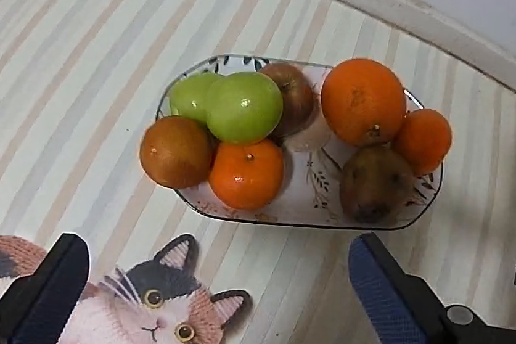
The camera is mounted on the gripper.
Q1. Is the green apple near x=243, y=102 too wide to fit between gripper fingers opened all the way to 30 mm?
A1. yes

Q2. Pick the dull brownish fruit near x=376, y=177 as your reference: is the green apple to the left or to the right in the frame?
A2. left

Q3. The green apple is the goal: which vertical direction on screen gets the dull brownish fruit near x=376, y=177 there?
A3. up

Q4. how far and which way, in camera directions (left/right, up/down, forward/back), is the green apple near x=243, y=102 from the tray near x=307, y=200? Roughly is fine.
A4. left: 62 mm / up: 80 mm / back: 65 mm

